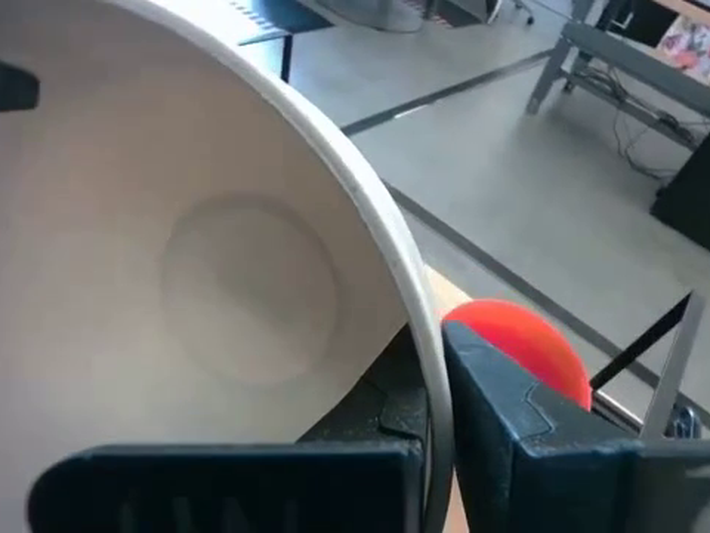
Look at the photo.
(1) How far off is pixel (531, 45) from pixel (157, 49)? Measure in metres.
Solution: That's roughly 4.092 m.
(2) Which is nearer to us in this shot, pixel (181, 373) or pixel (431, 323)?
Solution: Pretty sure it's pixel (431, 323).
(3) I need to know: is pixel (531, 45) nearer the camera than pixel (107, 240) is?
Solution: No.
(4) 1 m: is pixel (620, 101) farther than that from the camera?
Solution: Yes.
